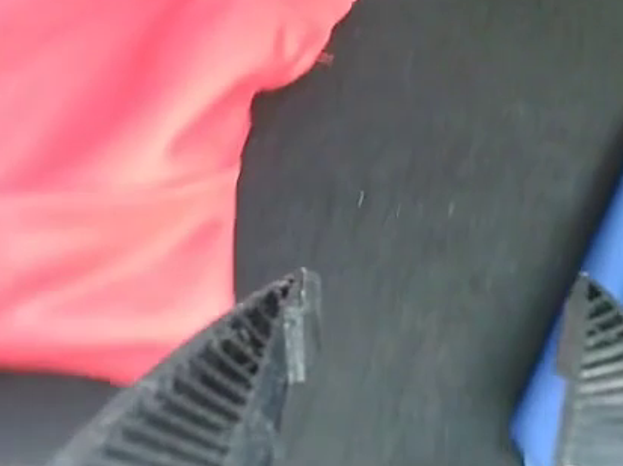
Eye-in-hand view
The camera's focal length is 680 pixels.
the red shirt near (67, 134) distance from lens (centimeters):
23.2
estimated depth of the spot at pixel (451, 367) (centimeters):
25.3
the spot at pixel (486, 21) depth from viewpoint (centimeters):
23.6
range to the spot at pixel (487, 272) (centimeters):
24.9
